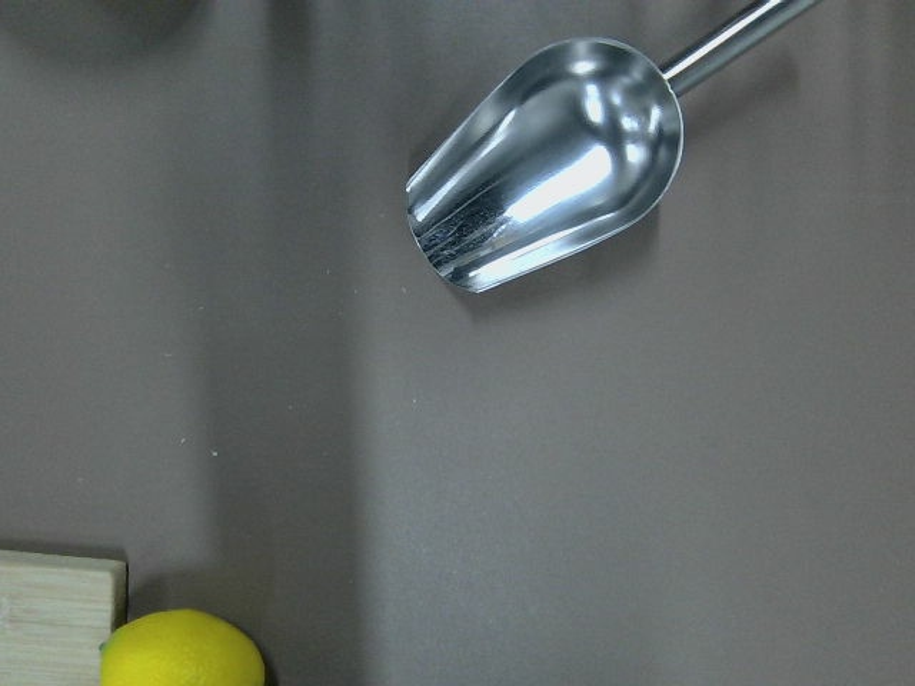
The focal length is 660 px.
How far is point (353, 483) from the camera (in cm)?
37.9
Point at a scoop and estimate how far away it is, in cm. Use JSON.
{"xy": [552, 163], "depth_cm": 34.4}
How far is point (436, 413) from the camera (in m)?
0.376
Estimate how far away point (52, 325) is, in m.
0.375
